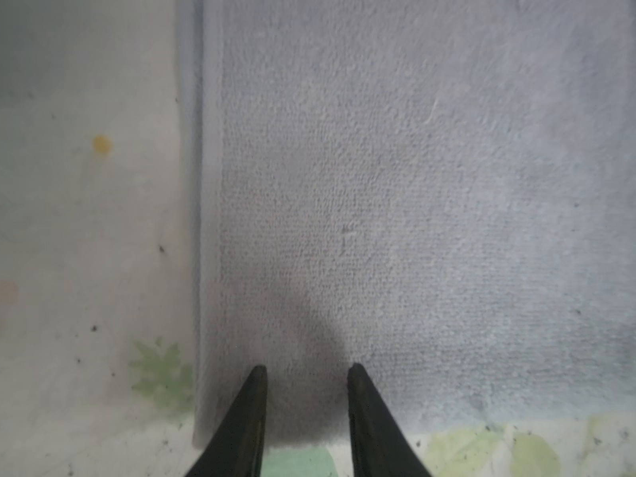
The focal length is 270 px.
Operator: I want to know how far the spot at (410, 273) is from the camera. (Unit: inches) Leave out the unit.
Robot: 4.2
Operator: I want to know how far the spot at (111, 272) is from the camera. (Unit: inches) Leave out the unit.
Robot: 3.7
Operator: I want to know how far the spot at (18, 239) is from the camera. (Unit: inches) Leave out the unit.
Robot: 3.4
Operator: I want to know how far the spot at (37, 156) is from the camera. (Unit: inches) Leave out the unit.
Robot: 3.4
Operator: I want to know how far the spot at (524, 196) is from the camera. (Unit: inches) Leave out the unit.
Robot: 4.3
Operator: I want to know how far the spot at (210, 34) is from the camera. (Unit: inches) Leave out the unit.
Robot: 3.5
